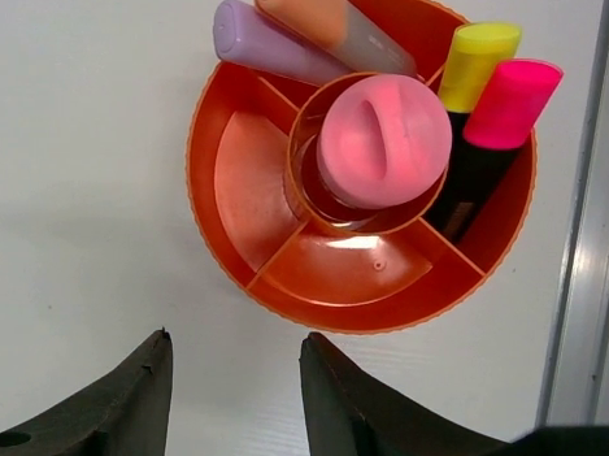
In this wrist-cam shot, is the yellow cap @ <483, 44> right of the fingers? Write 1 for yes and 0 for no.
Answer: 1
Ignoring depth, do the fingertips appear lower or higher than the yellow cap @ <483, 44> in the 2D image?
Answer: Lower.
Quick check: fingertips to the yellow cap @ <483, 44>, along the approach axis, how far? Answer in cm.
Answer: About 10.3 centimetres.
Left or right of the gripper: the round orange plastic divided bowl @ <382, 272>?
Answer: Right.
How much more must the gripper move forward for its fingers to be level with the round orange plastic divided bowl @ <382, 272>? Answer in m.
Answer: About 0.086 metres.
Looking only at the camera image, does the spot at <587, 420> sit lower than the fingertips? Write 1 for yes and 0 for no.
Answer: 1.
